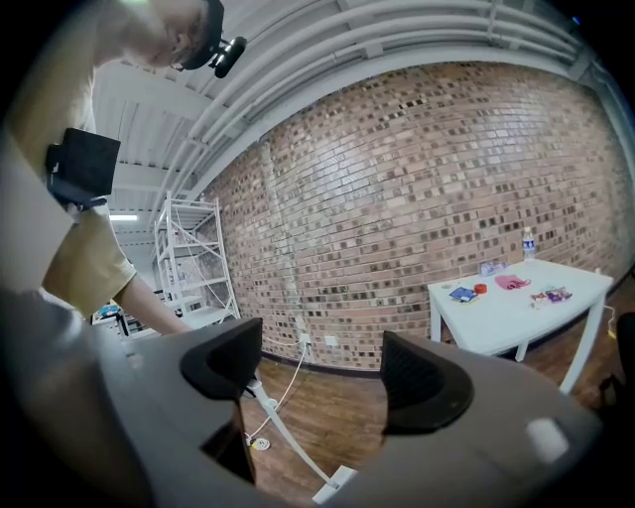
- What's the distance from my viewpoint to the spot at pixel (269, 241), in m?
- 1.294 metres.
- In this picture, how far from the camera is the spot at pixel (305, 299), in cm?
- 117.1 centimetres.
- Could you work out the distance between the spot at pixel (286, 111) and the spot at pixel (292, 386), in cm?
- 249.9 centimetres.
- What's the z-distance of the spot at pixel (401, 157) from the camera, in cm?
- 78.6 centimetres.
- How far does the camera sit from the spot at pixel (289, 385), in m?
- 1.024 metres.
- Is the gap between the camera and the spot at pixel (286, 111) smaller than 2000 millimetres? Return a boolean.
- True
